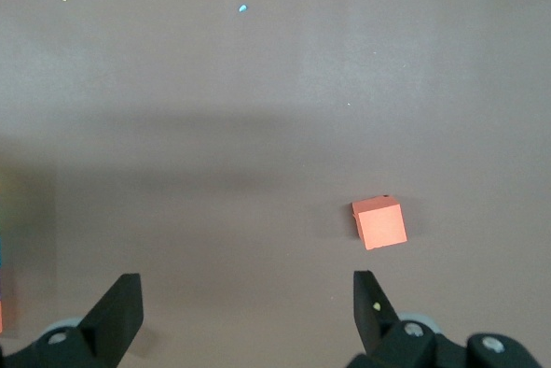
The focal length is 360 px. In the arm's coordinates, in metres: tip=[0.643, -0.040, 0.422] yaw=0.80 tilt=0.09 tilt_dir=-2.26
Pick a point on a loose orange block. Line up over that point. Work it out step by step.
Loose orange block: at (379, 222)
Spot straight below the gripper: (286, 149)
Gap right in the picture: about 0.138 m
Gap up in the picture: about -0.100 m
Picture right, in the arm's axes = (cos(yaw), sin(yaw)) = (cos(0.80), sin(0.80)) = (0.697, 0.717)
Picture up, in the arm's axes = (-sin(yaw), cos(yaw)) = (-0.717, 0.697)
Move = gap right * picture right + gap up * picture up = 0.138 * (0.697, 0.717) + (-0.100) * (-0.717, 0.697) = (0.168, 0.029) m
Target = tip + move = (0.643, -0.040) + (0.168, 0.029) = (0.811, -0.011) m
Distance to move = sqrt(0.168^2 + 0.029^2) = 0.170 m
Lined up to begin with (within 0.02 m)? 0.170 >= 0.02, so no
